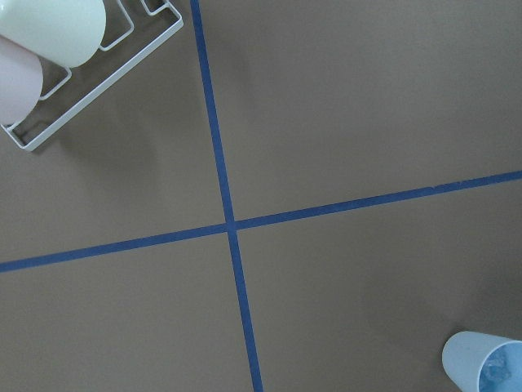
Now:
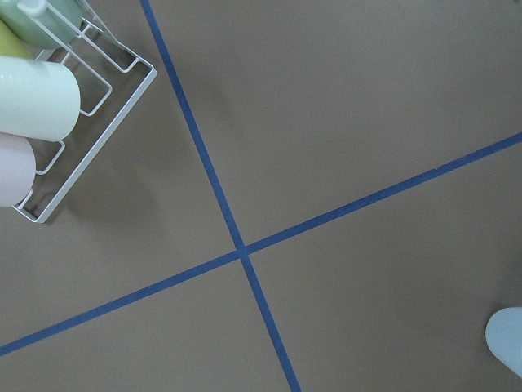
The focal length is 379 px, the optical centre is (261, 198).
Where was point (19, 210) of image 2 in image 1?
[9, 132]
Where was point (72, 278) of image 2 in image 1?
[51, 214]
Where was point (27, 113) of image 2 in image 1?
[46, 32]
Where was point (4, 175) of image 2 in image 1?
[7, 91]
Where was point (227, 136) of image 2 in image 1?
[241, 108]
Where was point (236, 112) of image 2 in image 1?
[256, 85]
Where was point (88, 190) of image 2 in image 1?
[86, 128]
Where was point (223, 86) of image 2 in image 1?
[248, 55]
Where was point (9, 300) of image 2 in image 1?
out of view
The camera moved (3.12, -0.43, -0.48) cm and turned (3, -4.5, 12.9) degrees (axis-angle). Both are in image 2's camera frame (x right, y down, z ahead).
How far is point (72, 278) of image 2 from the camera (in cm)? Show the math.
Same point in image 1: (51, 214)
Lens distortion: small
With the camera's turn undone = (51, 214) rotated by (-3, 4.5, -12.9) degrees = (98, 275)
Disparity in x = 98 - 72 = 26 px
Pixels from centre = 98 - 261 = -163 px
Depth = (focal length * move right - pixels from centre * move ahead) / disparity = (379 * 3.12 - (-163) * (-0.48)) / 26 = (1182.48 - 78.24) / 26 = 1104.24 / 26 = 42.5 cm
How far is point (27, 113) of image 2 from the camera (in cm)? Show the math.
Same point in image 1: (46, 32)
Lens distortion: small
With the camera's turn undone = (46, 32) rotated by (-3, 4.5, -12.9) degrees = (60, 107)
Disparity in x = 60 - 27 = 33 px
Pixels from centre = 60 - 261 = -201 px
Depth = (focal length * move right - pixels from centre * move ahead) / disparity = (379 * 3.12 - (-201) * (-0.48)) / 33 = (1182.48 - 96.48) / 33 = 1086 / 33 = 32.9 cm
